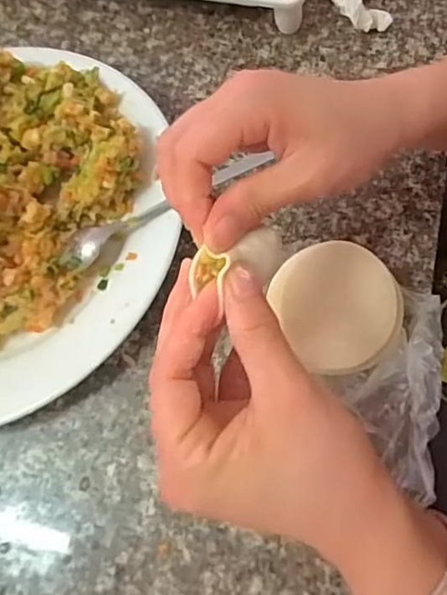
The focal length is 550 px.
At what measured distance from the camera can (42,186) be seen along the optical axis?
373mm

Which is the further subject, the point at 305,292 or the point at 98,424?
the point at 98,424

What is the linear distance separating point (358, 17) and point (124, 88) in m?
0.182

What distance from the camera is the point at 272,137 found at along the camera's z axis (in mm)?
227

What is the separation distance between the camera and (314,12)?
40.2cm

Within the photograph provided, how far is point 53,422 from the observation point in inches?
14.74

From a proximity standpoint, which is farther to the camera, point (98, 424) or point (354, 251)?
point (98, 424)

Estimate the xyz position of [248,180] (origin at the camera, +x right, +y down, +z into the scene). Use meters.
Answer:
(0.011, -0.051, 0.232)

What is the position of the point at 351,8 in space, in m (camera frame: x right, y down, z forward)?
(0.096, -0.221, 0.375)

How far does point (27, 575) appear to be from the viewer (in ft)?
1.182

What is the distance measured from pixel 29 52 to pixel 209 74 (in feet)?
0.416

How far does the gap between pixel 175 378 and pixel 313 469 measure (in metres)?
0.062

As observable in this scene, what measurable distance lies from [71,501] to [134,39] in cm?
31.2

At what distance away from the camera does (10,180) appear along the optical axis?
36.3 cm

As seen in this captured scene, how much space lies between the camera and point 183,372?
23.5 cm

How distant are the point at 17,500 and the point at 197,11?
34.5cm

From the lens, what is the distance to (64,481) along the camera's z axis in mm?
366

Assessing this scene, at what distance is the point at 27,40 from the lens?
0.430 meters

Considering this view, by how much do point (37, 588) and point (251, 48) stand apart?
1.161 ft

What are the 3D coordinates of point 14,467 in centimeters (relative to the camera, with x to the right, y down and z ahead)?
(-11.0, 8.5, 37.2)
